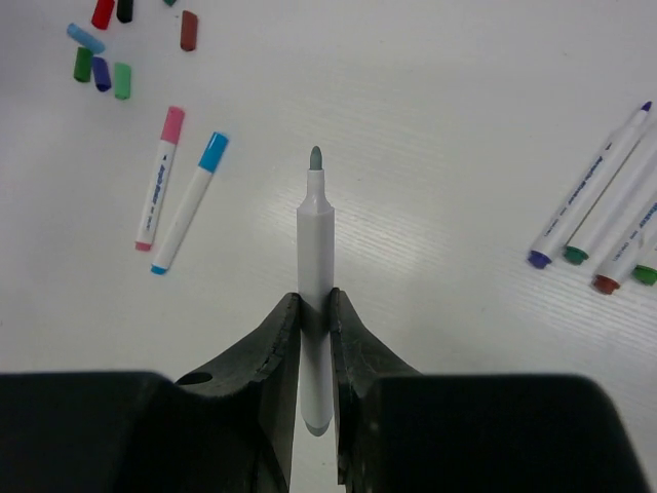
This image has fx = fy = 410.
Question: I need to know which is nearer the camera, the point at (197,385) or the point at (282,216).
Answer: The point at (197,385)

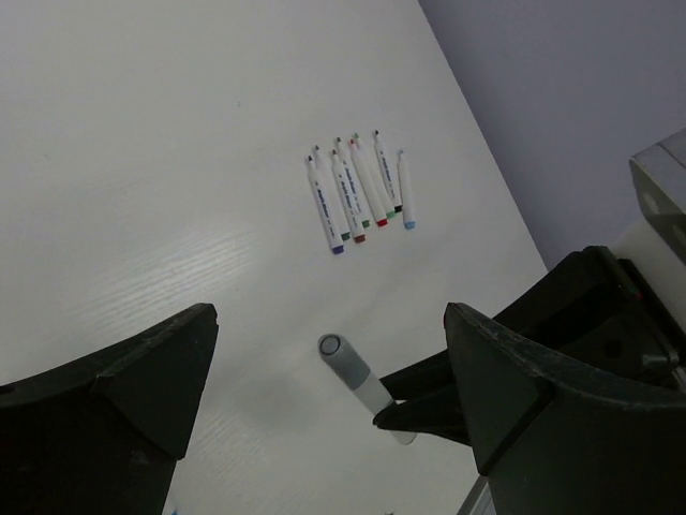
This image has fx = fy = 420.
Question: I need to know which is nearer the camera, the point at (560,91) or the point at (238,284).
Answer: The point at (238,284)

